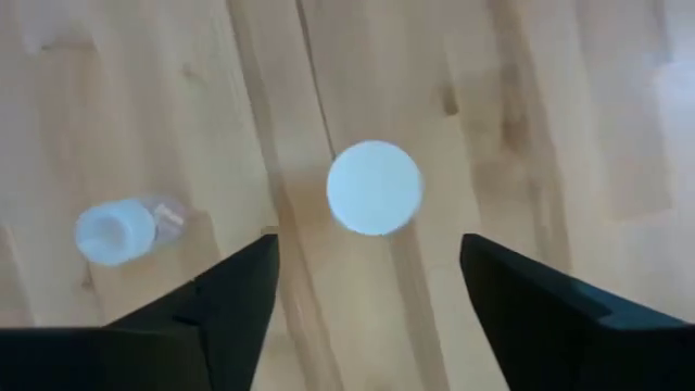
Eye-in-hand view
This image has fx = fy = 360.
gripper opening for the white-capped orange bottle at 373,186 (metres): 0.046
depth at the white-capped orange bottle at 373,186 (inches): 6.6
